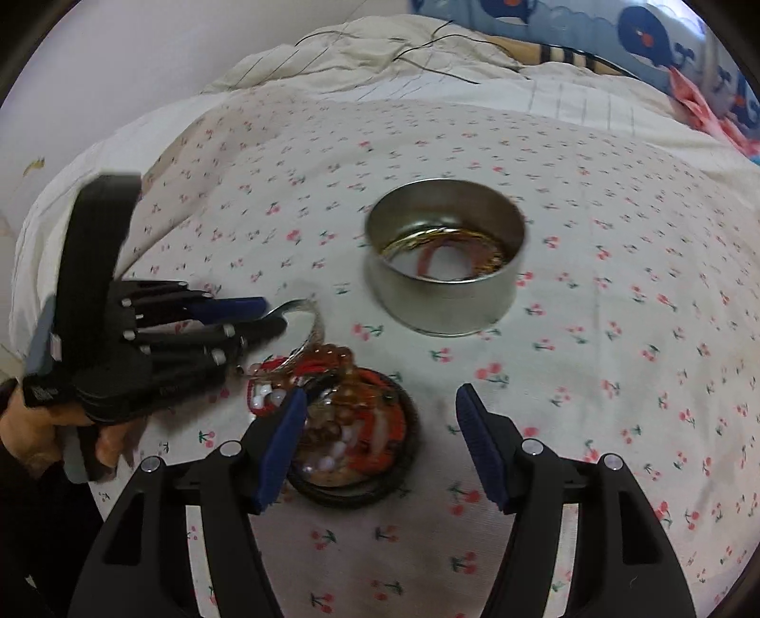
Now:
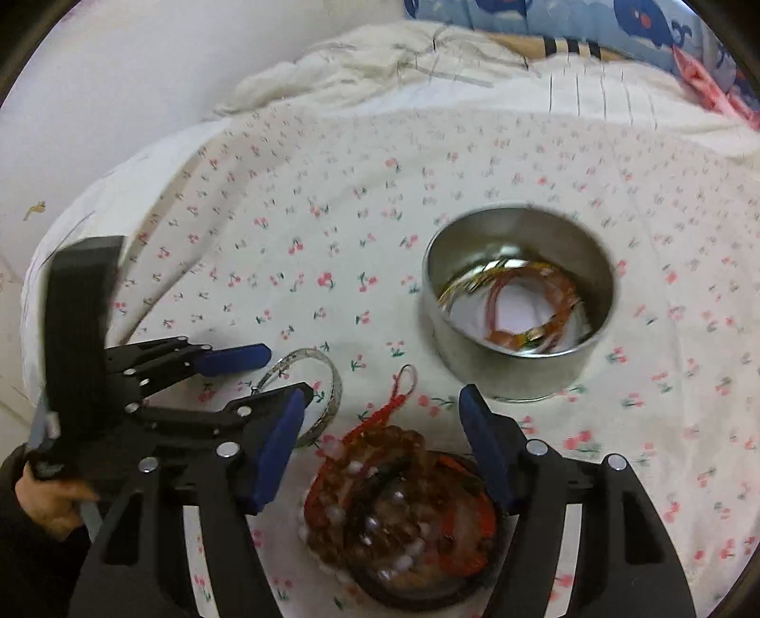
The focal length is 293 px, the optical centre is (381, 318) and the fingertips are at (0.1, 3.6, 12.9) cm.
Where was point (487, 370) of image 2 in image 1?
[412, 307]
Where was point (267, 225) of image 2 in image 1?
[250, 191]
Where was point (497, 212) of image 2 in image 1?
[436, 184]
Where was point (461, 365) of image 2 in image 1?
[392, 302]
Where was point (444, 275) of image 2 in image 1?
[390, 234]
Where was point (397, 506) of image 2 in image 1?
[325, 411]
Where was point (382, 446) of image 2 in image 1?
[319, 360]
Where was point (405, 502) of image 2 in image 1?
[332, 408]
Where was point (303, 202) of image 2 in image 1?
[284, 173]
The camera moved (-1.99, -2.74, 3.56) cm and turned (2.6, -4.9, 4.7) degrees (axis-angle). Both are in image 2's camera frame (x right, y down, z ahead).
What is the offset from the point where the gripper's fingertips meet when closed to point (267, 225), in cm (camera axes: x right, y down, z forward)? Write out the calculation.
Same point in image 1: (250, 191)
Lens distortion: too large to triangulate
Estimated depth ~ 28.9 cm
Right of the camera ~ -12.3 cm
Down from the camera ~ -10.1 cm
From the fingertips = (right, down, depth) - fingertips = (-12.3, -10.1, 28.9) - (0.1, 3.6, 12.9) = (-12.4, -13.7, 16.0) cm
If I closed now, would that point be between the fingertips? no
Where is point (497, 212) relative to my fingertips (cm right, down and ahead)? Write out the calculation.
Same point in image 1: (436, 184)
Lens distortion: too large to triangulate
Estimated depth ~ 15.1 cm
Right of the camera ~ 6.7 cm
Down from the camera ~ -6.1 cm
From the fingertips = (right, down, depth) - fingertips = (6.7, -6.1, 15.1) - (0.1, 3.6, 12.9) = (6.6, -9.7, 2.2) cm
If I closed now, would that point be between the fingertips? no
